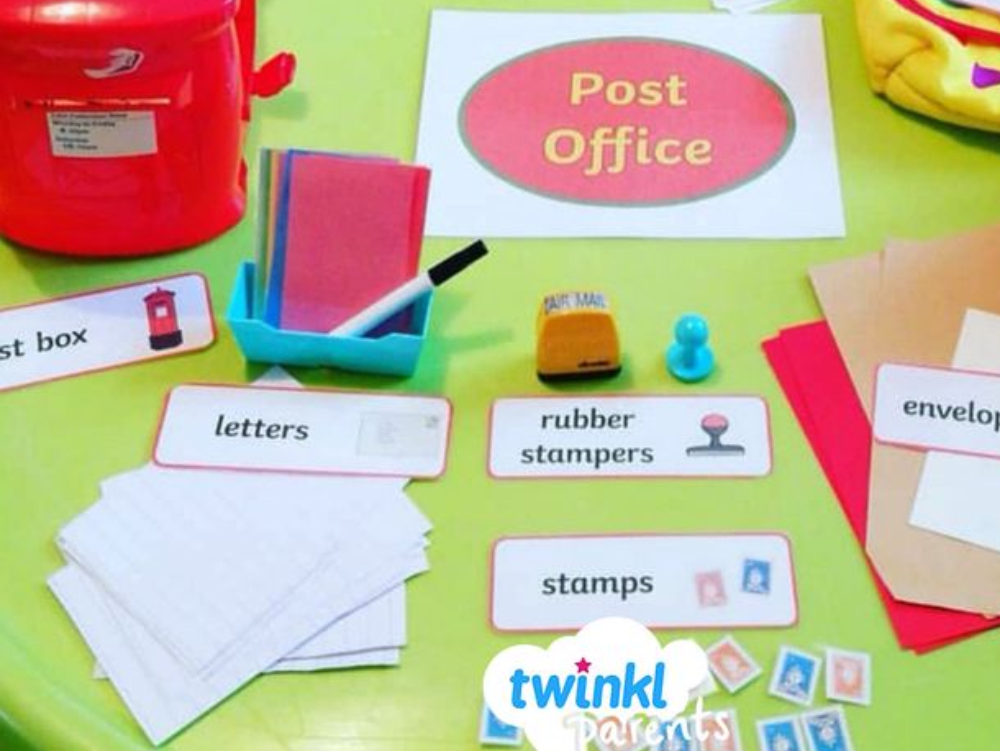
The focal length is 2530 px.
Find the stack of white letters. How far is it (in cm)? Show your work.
Location: (236, 582)
Endpoints: (63, 605), (423, 553)
Span in the image = √((423 - 63)² + (605 - 553)²) = 364 px
Actual span ≈ 21.9 cm
Depth = focal length × actual span / span in the image = 2530 × 21.9 / 364 = 152.2 cm
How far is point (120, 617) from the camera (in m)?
1.507
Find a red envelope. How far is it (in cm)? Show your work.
Location: (851, 466)
Endpoints: (789, 328), (940, 646)
Span in the image = √((940 - 789)² + (646 - 328)²) = 352 px
Actual span ≈ 22.3 cm
Depth = focal length × actual span / span in the image = 2530 × 22.3 / 352 = 160.3 cm
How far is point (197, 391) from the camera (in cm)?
162.2
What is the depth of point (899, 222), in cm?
173.3
